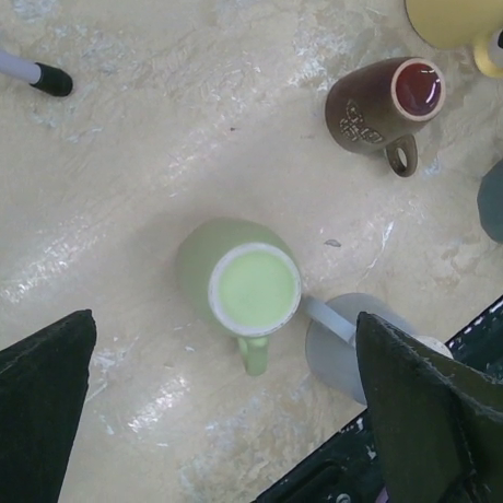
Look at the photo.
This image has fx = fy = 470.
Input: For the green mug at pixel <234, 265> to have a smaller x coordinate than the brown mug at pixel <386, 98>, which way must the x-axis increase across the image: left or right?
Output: right
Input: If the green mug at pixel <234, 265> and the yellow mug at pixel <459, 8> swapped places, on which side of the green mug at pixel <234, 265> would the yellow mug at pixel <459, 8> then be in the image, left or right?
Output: left
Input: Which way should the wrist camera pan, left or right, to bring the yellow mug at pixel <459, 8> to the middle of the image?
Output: right
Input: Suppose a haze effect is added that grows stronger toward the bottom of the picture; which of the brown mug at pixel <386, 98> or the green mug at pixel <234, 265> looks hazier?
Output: the green mug
